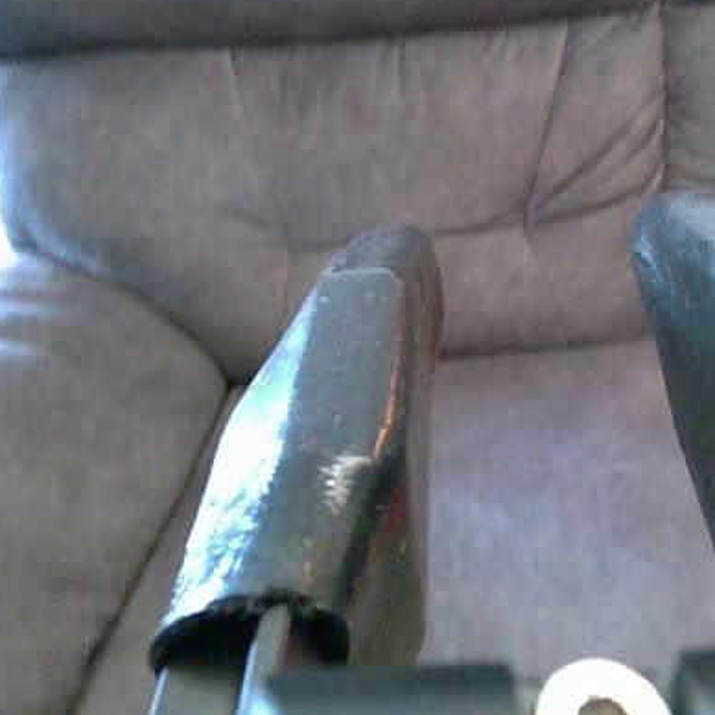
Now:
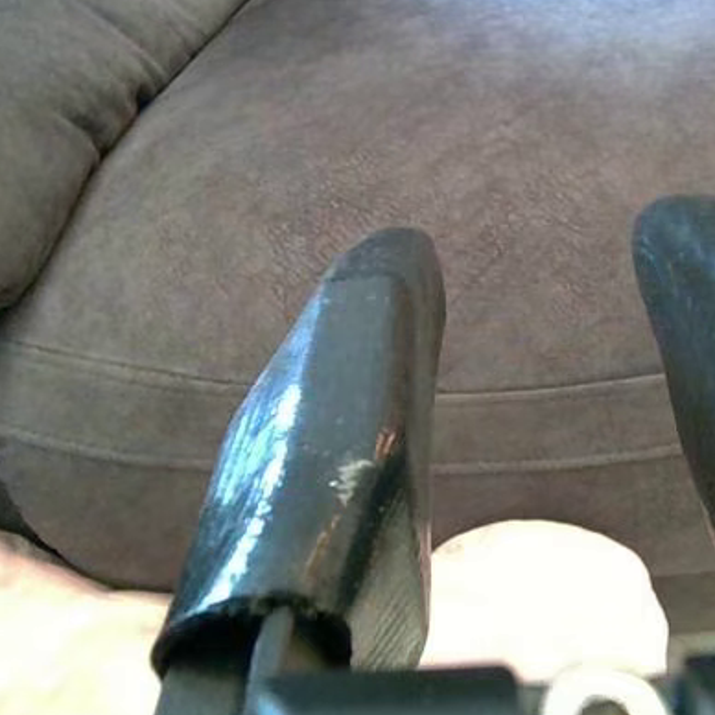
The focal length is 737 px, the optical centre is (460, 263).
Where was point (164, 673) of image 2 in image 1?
on the gripper
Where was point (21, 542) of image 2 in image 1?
out of view
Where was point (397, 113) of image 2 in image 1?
out of view
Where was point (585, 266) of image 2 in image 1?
out of view
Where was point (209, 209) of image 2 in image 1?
out of view
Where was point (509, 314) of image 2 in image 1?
out of view
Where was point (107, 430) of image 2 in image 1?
out of view
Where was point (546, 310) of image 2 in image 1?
out of view
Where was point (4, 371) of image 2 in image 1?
out of view
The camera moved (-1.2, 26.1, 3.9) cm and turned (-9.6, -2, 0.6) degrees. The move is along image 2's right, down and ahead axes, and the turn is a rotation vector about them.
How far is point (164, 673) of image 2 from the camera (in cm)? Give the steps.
Match in image 1: it moves with the camera, so can't triangulate
Depth ≈ 5.8 cm
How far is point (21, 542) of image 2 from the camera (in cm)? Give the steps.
Match in image 1: out of view, so can't triangulate
Depth ≈ 36.6 cm
